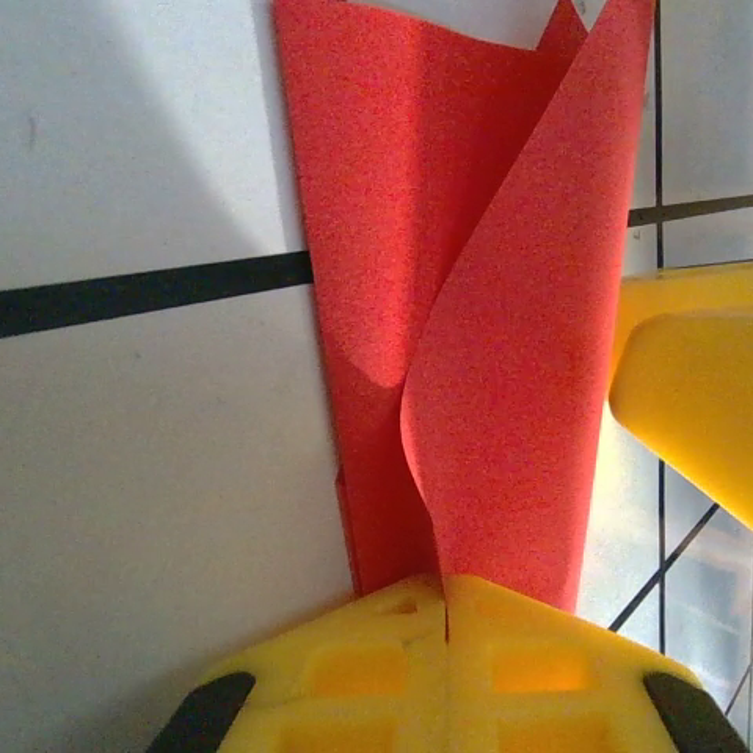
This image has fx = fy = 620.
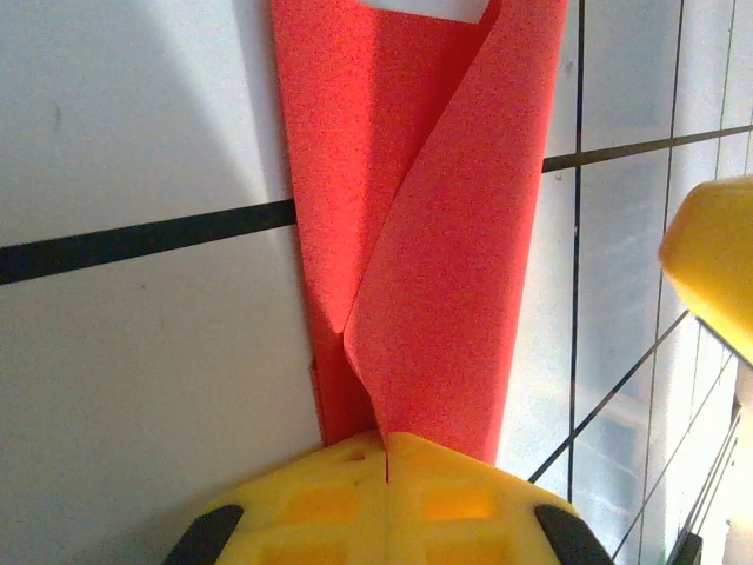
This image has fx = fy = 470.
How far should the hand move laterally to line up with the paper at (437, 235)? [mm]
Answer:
right by 11 mm
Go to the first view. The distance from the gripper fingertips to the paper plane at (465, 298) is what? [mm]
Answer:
approx. 46 mm
